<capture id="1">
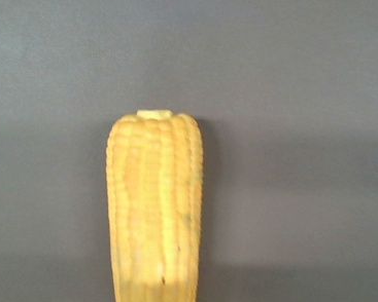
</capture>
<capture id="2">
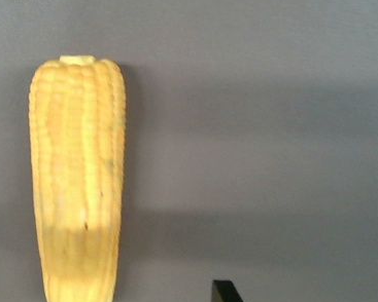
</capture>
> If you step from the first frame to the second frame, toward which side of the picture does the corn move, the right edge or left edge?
Left edge
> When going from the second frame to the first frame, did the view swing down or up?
Up
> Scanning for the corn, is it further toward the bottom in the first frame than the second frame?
Yes
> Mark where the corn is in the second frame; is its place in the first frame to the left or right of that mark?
Right
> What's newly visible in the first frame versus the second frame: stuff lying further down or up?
Up
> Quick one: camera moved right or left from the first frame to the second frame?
Right
